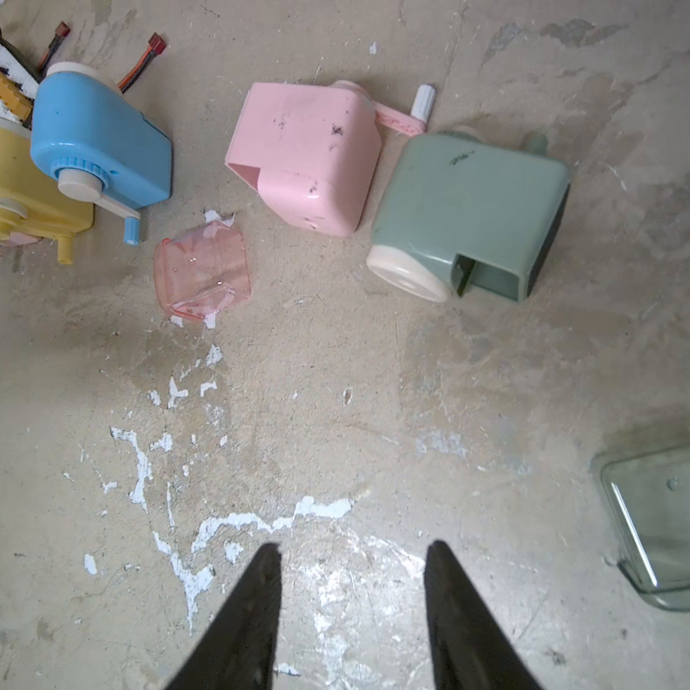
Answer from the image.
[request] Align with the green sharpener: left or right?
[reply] Right.
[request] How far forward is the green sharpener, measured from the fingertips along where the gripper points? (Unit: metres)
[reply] About 0.117 meters.
